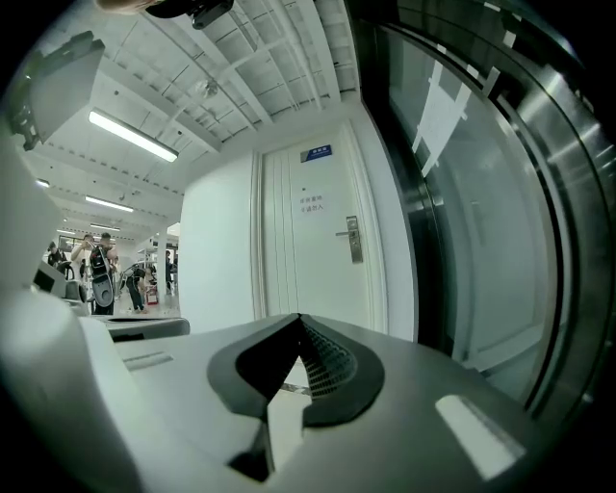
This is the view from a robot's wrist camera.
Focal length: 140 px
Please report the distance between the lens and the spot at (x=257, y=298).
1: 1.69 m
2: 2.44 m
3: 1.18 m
3
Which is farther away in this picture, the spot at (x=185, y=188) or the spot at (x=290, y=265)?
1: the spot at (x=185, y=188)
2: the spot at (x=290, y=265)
1
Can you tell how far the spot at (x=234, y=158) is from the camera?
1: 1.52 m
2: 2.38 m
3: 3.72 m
1
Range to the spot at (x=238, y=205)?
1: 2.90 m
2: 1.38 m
2
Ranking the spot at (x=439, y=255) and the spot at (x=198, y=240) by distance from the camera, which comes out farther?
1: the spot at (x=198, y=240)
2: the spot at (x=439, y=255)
1
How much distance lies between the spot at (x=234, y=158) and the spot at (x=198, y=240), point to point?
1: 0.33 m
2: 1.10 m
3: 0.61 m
2
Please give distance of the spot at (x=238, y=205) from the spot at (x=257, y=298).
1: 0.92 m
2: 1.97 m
1
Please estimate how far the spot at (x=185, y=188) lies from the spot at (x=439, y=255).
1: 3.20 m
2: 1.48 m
1
